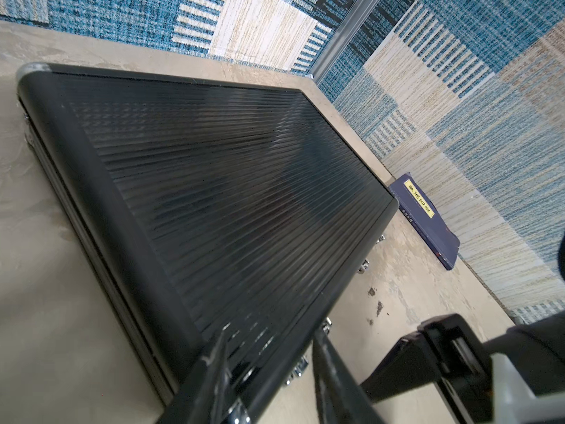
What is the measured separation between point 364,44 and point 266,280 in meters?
0.635

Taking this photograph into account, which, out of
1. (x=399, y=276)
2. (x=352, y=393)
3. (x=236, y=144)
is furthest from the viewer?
(x=399, y=276)

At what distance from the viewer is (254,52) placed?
0.452m

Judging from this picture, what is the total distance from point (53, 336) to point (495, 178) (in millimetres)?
699

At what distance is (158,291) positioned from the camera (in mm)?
113

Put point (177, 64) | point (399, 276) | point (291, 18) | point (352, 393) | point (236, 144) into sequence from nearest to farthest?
point (352, 393) → point (236, 144) → point (177, 64) → point (399, 276) → point (291, 18)

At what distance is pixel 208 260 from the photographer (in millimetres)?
135

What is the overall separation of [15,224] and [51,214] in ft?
0.054

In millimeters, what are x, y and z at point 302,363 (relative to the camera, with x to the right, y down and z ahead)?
(15, 109, 187)

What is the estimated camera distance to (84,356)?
120 mm

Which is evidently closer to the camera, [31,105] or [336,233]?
[31,105]

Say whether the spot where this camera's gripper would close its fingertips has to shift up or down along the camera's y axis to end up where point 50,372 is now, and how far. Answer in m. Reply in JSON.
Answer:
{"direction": "down", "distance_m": 0.025}

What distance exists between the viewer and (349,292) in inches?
10.53

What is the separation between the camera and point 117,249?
0.115 metres

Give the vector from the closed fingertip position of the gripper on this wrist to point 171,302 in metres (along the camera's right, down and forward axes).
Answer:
(-0.049, -0.007, 0.018)

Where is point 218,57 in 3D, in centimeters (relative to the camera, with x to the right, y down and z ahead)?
(-11.3, -25.4, 40.4)

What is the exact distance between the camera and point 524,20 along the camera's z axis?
1.410 ft

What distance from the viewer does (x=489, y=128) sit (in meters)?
0.498

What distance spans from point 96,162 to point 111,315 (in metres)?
0.083

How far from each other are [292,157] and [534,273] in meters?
0.612

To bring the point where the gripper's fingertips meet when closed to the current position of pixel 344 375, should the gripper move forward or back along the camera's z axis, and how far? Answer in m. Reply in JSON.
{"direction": "back", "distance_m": 0.024}

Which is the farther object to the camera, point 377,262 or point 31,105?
point 377,262

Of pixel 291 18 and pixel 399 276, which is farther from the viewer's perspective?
pixel 291 18

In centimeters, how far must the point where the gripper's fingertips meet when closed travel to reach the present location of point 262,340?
3.8

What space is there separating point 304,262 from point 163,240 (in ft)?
0.314

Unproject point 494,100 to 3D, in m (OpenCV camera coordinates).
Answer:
(0.413, -0.205, 0.482)

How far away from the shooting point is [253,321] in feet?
0.436
